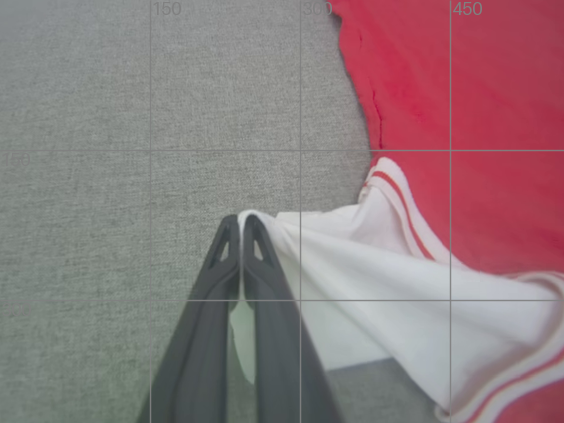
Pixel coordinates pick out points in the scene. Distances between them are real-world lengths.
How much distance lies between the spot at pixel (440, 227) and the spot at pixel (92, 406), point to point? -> approximately 0.16 m
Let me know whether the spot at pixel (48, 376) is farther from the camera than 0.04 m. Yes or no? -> yes
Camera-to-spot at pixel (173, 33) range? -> approximately 0.20 m
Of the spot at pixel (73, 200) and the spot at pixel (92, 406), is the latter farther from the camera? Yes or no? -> no
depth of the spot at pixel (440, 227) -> approximately 0.14 m
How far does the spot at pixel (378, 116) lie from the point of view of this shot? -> approximately 0.17 m
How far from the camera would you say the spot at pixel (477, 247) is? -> approximately 0.14 m
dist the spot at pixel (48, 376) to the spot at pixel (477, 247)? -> approximately 0.19 m
